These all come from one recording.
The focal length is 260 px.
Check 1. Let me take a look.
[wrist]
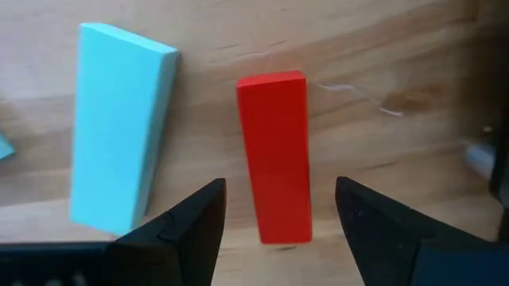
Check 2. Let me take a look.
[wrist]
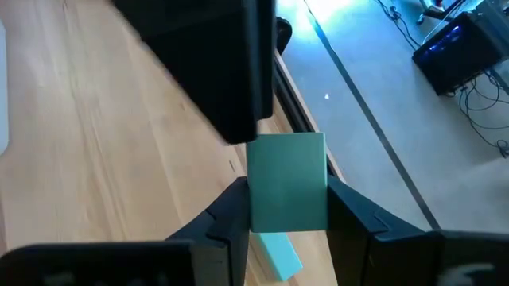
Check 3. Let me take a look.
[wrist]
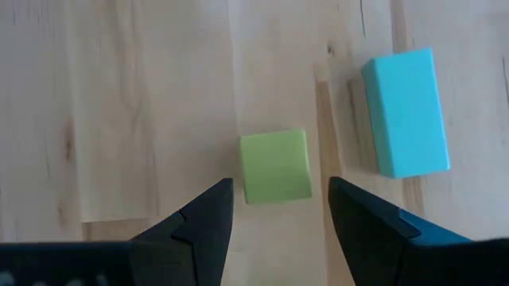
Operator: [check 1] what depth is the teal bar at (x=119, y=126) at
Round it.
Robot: about 0.10m
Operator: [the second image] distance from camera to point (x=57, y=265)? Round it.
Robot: about 0.04m
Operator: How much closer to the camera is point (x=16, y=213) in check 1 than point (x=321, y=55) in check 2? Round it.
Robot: 1.82m
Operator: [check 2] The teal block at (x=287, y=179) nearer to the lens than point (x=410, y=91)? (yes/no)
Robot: yes
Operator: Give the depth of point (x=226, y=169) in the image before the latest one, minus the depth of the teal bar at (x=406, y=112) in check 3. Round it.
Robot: 0.19m
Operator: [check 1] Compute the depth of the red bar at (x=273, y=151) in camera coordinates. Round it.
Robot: about 0.10m
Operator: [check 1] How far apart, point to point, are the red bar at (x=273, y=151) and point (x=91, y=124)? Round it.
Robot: about 0.08m
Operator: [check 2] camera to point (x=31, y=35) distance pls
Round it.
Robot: about 0.30m
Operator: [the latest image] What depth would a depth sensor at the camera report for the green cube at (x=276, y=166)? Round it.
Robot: about 0.11m
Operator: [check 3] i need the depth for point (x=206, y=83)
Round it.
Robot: about 0.15m
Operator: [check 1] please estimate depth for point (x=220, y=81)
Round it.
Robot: about 0.12m
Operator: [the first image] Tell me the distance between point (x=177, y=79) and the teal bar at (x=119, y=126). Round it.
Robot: about 0.03m
